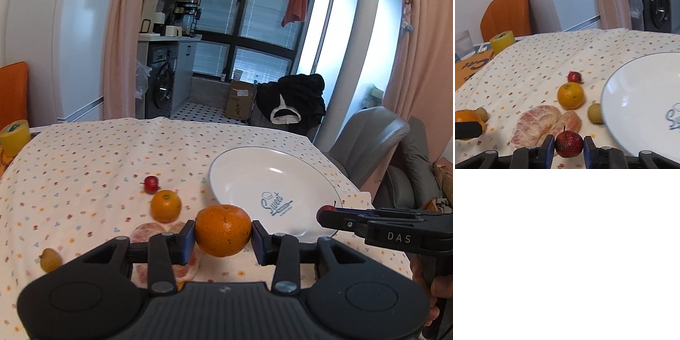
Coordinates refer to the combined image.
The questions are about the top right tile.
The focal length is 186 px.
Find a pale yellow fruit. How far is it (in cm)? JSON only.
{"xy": [595, 113], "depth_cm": 22.9}
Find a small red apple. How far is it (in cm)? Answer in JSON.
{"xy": [568, 144], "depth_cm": 12.9}
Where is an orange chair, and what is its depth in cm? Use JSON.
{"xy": [506, 15], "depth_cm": 110.6}
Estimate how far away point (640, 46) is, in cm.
37.7
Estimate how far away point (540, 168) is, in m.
0.093
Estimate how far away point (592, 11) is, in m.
1.117
